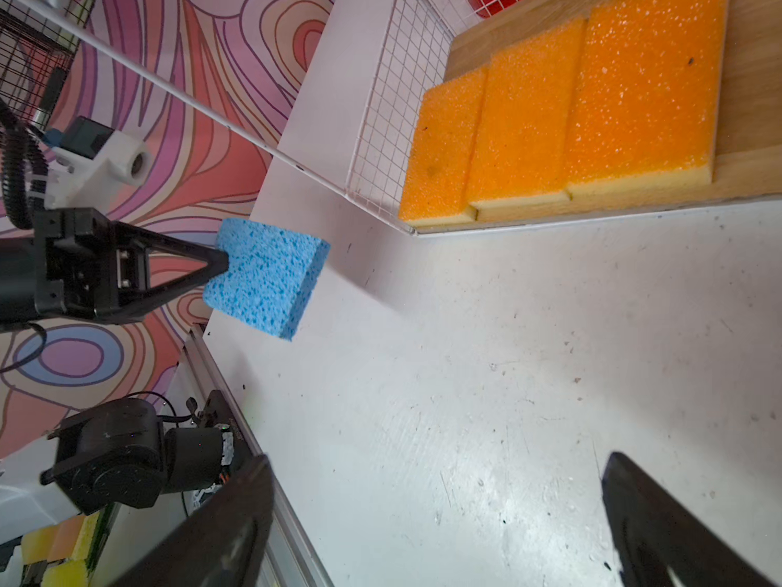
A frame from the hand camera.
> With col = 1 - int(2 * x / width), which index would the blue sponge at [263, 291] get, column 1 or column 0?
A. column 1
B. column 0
A
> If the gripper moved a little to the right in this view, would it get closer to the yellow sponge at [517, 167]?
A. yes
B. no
A
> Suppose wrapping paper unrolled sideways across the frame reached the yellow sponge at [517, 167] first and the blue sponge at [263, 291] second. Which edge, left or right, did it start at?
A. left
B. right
B
